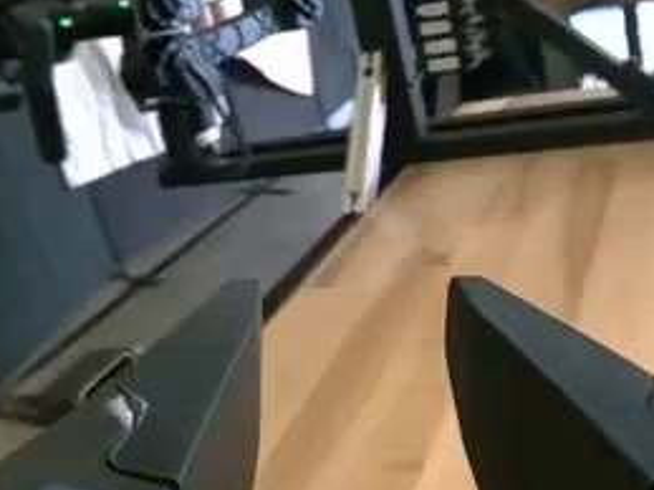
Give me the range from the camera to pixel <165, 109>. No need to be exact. about 876 mm
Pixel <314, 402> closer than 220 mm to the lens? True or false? false
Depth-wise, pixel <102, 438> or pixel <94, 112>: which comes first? pixel <102, 438>
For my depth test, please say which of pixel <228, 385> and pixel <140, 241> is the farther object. pixel <140, 241>
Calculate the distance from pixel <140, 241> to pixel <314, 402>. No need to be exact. about 2893 mm
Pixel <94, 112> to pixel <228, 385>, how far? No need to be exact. about 3032 mm
